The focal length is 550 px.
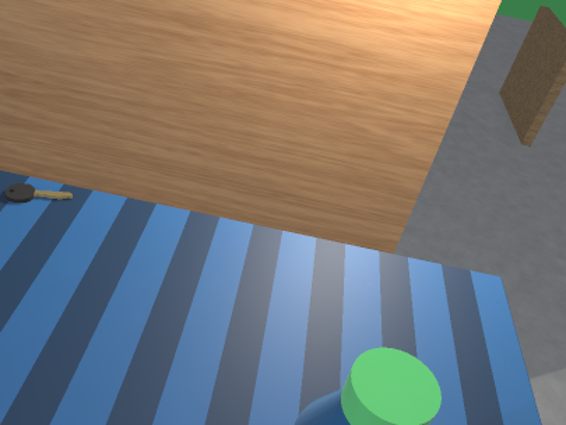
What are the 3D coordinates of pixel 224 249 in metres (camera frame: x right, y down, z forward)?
(-0.046, 0.029, 0.431)

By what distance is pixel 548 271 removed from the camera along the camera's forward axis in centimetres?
198.8

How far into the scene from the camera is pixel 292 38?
0.73m

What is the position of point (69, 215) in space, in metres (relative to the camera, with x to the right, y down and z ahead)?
(-0.166, 0.003, 0.428)

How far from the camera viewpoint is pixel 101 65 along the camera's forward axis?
774 millimetres

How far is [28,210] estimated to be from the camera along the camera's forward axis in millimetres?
425

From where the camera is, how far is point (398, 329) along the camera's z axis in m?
0.40

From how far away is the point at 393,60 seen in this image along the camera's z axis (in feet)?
2.39

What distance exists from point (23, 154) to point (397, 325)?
70.7cm

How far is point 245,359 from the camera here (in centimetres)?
35.0

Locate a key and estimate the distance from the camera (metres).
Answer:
(30, 193), 0.435 metres

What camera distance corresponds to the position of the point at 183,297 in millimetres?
383
